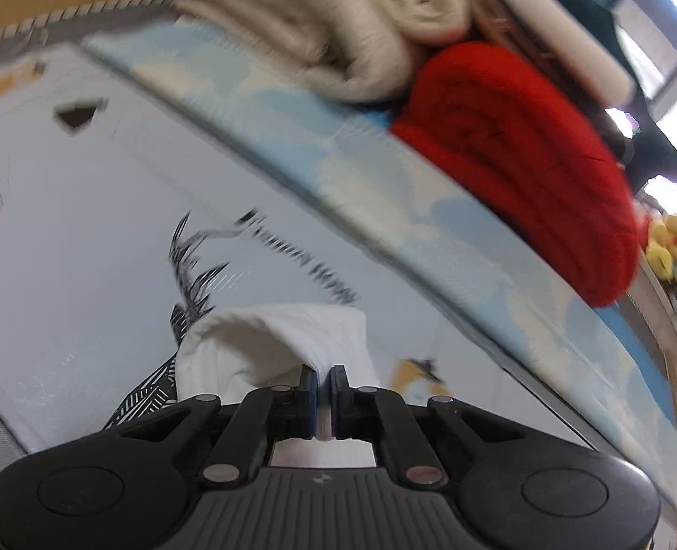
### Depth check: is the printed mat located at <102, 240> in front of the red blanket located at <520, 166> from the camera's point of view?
Yes

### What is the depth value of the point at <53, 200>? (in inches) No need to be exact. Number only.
8

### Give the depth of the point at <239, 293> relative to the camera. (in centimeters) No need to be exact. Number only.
25

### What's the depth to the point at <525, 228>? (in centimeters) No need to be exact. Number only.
54

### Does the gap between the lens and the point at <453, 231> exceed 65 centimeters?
No

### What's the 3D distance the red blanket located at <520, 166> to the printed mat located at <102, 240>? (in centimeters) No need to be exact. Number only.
58

